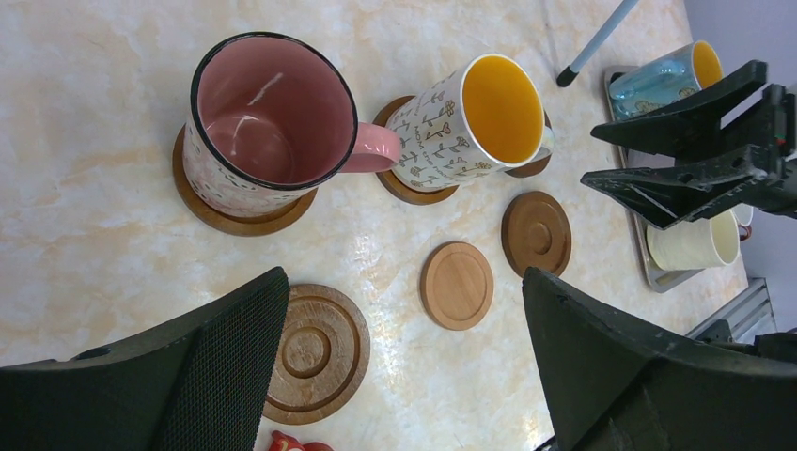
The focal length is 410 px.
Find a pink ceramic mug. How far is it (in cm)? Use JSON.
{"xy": [274, 133], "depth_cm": 32.2}
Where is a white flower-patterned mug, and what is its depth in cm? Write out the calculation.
Pixel: (488, 99)
Edges: (446, 78), (481, 176)
Size in pixels = √((481 - 446)² + (176 - 78)²) = 104 px
Real size ≈ 7.8 cm
Depth = focal length × real size / size in pixels = 410 × 7.8 / 104 = 30.8 cm
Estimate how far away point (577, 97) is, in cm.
56.4
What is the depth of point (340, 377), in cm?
33.7
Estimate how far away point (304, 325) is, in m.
0.33
